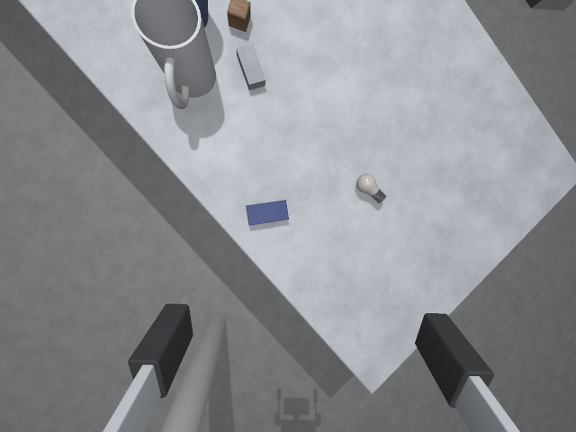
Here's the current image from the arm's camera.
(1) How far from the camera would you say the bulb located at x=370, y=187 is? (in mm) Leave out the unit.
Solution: 350
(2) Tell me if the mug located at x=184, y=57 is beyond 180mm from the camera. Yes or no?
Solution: yes
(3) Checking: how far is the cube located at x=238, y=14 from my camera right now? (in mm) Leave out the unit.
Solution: 323
